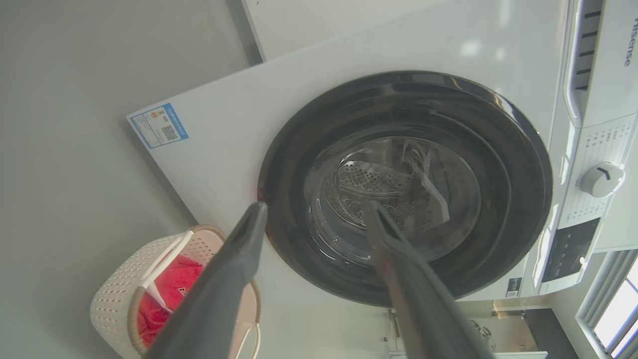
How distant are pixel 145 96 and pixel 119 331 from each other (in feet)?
1.55

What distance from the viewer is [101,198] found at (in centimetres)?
40.9

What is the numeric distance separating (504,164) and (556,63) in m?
0.15

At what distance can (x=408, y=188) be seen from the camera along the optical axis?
0.46 meters

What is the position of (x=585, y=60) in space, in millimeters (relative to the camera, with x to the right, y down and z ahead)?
(356, -178, 299)

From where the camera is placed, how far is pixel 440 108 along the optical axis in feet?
1.07

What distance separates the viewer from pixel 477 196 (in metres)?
0.40

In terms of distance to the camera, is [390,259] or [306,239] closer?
[390,259]

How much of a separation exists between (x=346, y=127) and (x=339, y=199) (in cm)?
16.0

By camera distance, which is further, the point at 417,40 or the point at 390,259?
the point at 417,40

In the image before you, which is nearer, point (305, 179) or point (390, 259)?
point (390, 259)

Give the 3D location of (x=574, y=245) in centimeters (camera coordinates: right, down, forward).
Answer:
(50.2, 10.5, 45.5)

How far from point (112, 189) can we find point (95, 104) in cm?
15.8

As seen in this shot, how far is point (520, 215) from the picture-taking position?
372 millimetres

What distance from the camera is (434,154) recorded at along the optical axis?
1.285ft

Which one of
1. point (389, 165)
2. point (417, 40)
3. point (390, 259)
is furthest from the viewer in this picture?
point (389, 165)

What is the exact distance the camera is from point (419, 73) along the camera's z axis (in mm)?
323

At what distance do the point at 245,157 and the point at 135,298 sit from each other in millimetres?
263

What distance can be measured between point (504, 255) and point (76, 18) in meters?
0.87

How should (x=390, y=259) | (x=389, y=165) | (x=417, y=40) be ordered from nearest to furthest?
1. (x=390, y=259)
2. (x=417, y=40)
3. (x=389, y=165)

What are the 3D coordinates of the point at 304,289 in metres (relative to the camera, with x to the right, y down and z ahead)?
(-0.041, 0.252, 0.627)

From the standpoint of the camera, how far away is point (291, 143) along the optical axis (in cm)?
38.3

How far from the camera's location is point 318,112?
14.03 inches
